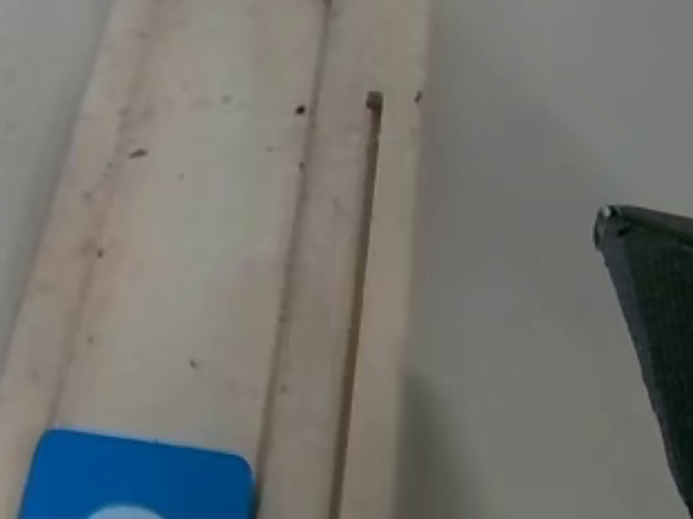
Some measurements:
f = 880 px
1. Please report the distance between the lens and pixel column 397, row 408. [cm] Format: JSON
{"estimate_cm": 14.0}
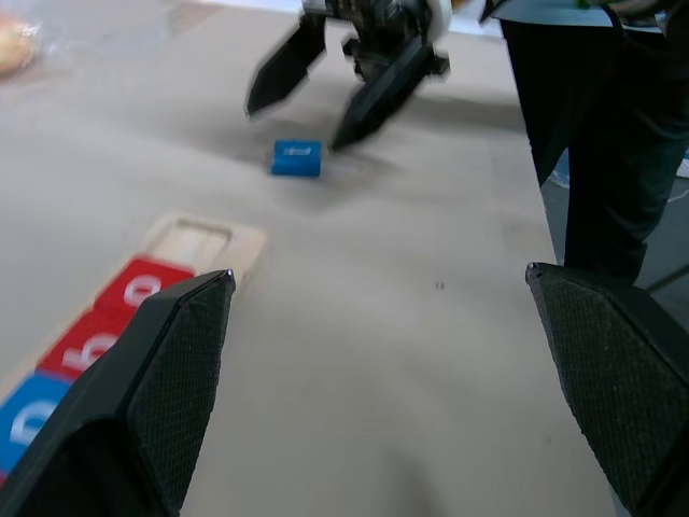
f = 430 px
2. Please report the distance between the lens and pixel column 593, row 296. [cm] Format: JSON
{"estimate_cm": 7.6}
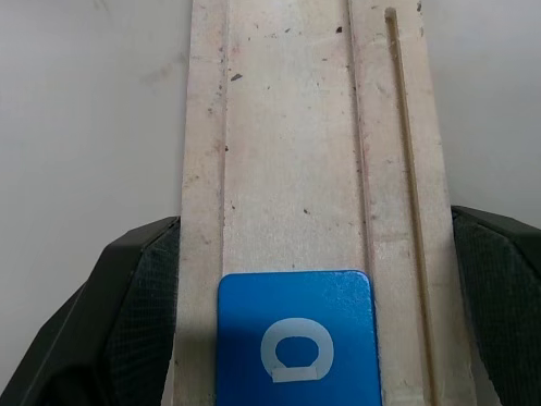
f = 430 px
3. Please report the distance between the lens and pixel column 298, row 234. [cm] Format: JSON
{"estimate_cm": 9.9}
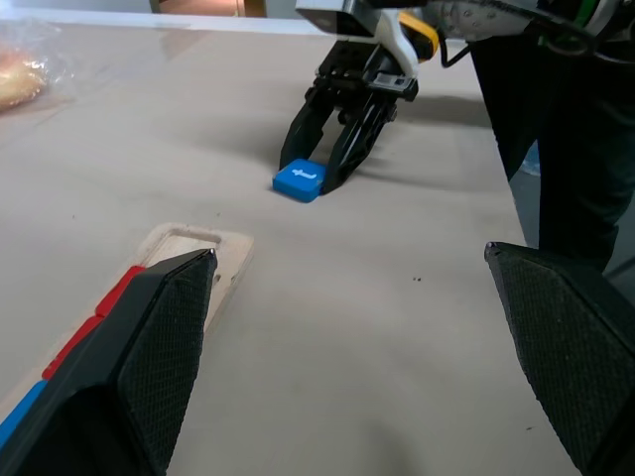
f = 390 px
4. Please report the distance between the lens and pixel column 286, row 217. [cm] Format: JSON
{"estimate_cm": 24.2}
